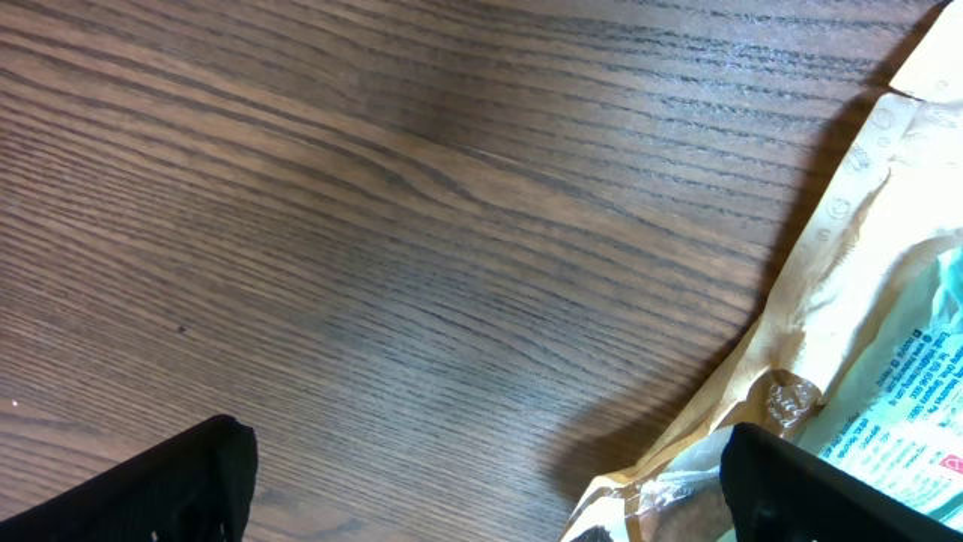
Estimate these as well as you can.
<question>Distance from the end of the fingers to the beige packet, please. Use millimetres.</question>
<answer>122mm.</answer>
